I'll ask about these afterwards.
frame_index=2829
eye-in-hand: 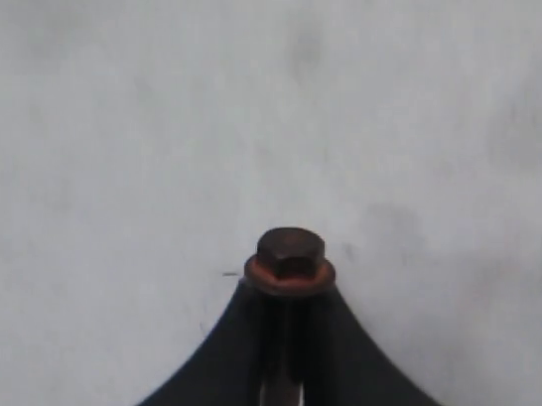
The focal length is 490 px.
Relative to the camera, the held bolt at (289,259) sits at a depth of 0.100 meters.
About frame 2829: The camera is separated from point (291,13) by 0.123 meters.
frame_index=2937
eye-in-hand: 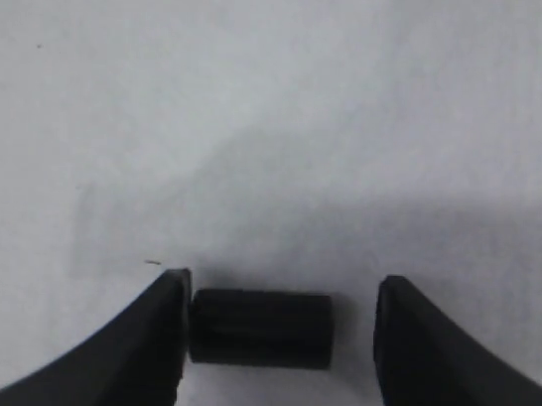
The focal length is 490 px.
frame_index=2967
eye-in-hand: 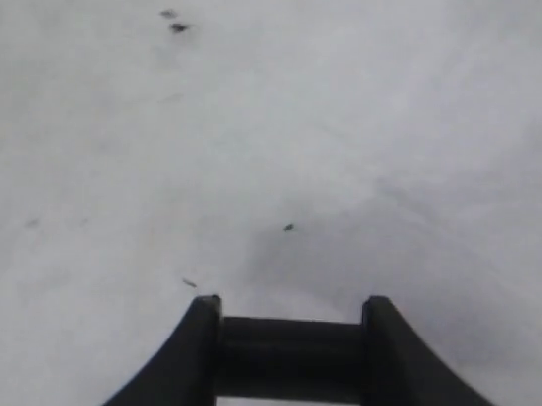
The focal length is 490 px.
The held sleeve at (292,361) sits 0.106 meters from the camera.
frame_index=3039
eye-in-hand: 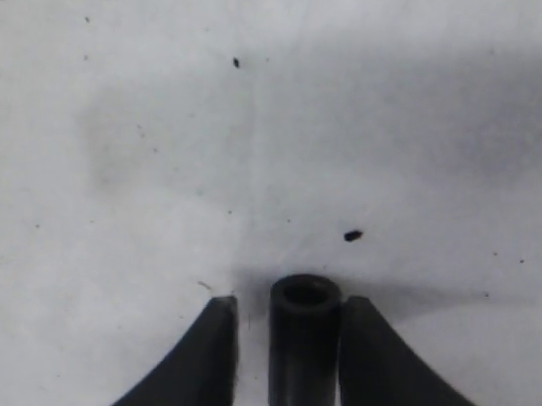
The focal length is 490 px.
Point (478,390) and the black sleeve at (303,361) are 0.065 meters apart.
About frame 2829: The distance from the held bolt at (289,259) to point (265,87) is 0.051 meters.
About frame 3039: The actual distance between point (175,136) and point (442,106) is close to 0.063 meters.
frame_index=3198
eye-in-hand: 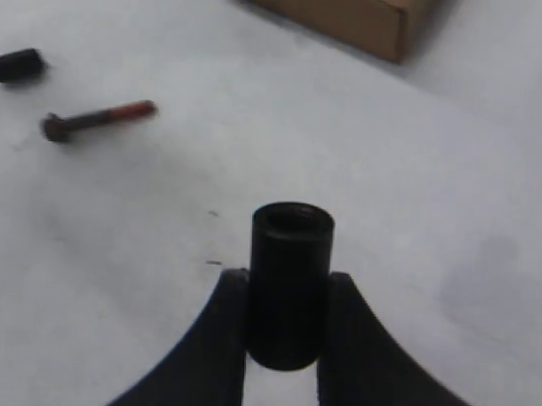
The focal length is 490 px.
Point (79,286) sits 0.299 meters from the camera.
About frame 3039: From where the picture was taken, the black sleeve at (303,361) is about 0.108 meters away.
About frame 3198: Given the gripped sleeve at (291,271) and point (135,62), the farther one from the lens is point (135,62).
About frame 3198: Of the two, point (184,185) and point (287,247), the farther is point (184,185).
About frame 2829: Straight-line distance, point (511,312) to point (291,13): 0.098 meters.
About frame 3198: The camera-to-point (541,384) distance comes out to 0.243 meters.
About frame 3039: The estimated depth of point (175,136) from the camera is 0.117 meters.
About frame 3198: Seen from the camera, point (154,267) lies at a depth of 0.295 meters.
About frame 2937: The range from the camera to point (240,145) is 0.123 meters.
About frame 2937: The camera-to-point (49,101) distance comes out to 0.125 meters.
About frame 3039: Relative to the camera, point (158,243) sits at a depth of 0.130 meters.
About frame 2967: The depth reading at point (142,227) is 0.164 meters.
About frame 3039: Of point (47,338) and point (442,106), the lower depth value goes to point (442,106).
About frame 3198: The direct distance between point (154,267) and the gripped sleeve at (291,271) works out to 0.207 meters.
